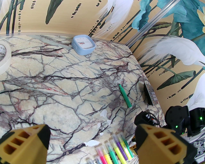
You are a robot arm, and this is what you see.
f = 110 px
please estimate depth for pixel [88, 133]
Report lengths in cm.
28.8 cm
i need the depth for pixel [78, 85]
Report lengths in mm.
359 mm
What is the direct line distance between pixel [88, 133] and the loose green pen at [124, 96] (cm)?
23.6 cm
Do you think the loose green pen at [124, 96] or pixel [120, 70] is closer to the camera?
the loose green pen at [124, 96]
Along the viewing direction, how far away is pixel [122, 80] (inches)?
20.1 in
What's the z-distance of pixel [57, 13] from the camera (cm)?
36.0 cm
